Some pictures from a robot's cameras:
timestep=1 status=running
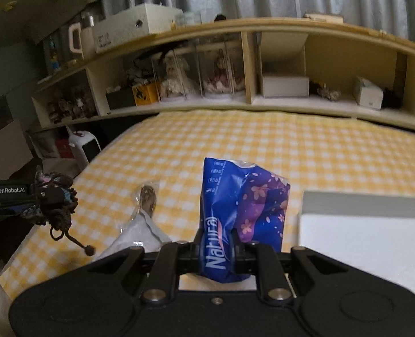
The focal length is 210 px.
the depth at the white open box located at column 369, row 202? 28.8 cm
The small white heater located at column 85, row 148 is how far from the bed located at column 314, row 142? 85.3 cm
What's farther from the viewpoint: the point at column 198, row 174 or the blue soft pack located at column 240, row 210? The point at column 198, row 174
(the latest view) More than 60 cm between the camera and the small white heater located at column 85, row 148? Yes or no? Yes
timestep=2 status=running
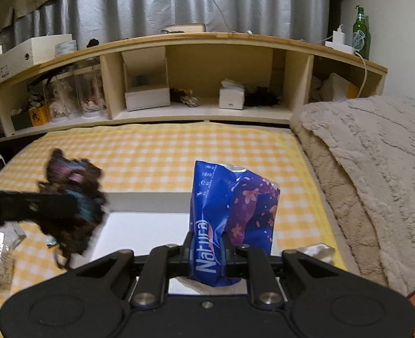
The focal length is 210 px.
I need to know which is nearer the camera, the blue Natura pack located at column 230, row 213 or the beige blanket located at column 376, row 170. The blue Natura pack
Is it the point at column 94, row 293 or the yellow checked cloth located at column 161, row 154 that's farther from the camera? The yellow checked cloth located at column 161, row 154
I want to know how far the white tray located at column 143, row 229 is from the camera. 38.4 cm
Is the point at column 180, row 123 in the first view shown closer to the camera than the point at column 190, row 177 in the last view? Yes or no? No
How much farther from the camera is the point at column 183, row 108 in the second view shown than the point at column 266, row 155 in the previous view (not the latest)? 30.8 cm
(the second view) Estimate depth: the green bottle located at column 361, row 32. 58.3 cm
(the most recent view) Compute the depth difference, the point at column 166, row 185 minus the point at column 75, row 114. -32.4 cm
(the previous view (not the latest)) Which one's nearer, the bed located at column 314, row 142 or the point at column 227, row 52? The bed located at column 314, row 142
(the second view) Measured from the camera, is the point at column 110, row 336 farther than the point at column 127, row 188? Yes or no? No
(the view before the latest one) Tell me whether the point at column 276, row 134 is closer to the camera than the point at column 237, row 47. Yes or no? Yes
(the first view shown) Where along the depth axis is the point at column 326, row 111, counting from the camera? 59.7 cm
